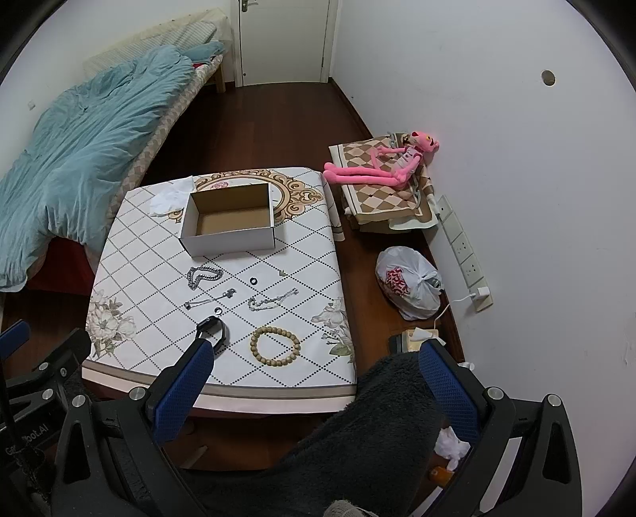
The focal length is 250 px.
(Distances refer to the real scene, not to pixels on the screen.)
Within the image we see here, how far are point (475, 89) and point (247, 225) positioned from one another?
806 mm

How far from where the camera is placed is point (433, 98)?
706 mm

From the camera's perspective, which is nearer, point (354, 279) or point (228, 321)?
point (228, 321)

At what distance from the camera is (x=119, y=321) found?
378 mm

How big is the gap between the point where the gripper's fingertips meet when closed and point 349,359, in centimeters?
30.1

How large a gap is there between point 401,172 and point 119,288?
93.0cm

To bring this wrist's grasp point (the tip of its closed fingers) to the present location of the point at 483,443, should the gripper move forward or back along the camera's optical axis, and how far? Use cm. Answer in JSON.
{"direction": "back", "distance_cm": 8.7}

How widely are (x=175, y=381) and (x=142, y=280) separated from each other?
1.557ft

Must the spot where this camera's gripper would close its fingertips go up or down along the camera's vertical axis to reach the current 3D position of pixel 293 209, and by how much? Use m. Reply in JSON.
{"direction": "up", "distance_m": 0.174}

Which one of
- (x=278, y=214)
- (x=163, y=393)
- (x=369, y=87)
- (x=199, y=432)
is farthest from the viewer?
(x=369, y=87)

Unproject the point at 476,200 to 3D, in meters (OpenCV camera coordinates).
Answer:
(0.518, -0.227, 0.646)

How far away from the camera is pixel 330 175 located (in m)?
0.910

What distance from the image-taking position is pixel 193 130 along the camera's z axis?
1.433m

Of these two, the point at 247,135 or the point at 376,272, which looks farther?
the point at 247,135

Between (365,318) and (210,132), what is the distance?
157.7cm

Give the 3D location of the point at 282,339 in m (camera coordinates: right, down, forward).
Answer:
(-0.057, 0.118, 0.404)

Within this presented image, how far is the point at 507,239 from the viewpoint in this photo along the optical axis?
0.540 metres

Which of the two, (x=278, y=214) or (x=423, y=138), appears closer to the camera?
(x=278, y=214)

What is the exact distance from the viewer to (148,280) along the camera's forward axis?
16.83 inches

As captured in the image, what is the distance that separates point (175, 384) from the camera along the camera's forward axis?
72 mm

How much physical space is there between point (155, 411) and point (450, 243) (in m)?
0.953

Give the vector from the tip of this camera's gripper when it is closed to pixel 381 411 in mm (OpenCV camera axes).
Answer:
(93, 169, 177)

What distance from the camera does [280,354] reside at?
39.2cm

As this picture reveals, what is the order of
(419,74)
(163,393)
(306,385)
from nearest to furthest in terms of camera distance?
1. (163,393)
2. (306,385)
3. (419,74)

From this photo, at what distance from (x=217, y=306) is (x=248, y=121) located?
161.2 centimetres

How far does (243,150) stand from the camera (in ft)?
4.338

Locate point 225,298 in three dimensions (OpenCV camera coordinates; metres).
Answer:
(-0.167, 0.051, 0.429)
